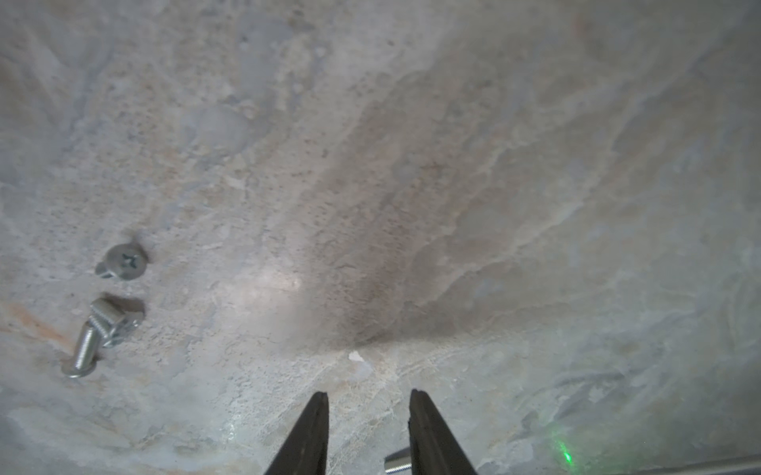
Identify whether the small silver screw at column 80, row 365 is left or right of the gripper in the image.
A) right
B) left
B
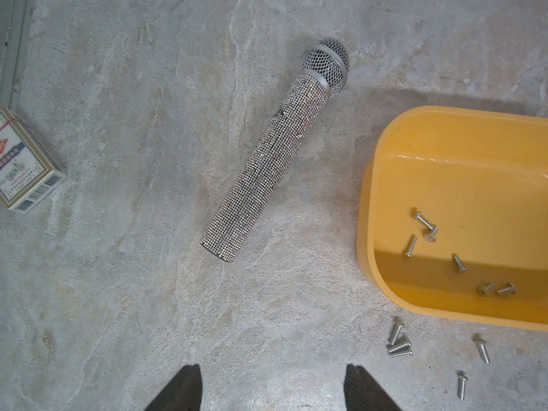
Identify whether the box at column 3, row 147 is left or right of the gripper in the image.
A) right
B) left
B
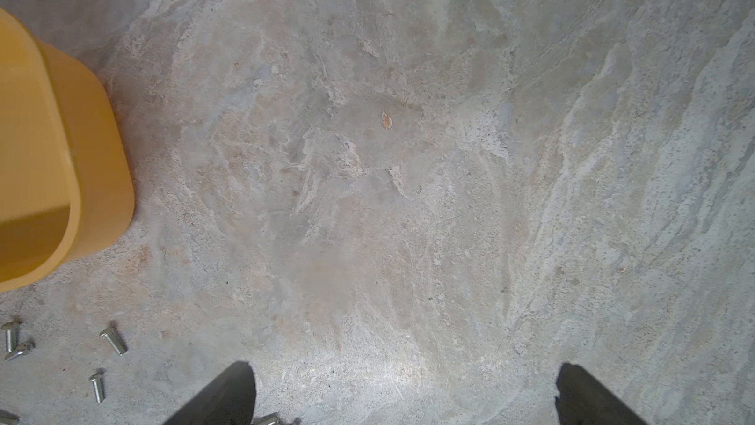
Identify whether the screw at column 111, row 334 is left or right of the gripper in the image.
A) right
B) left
B
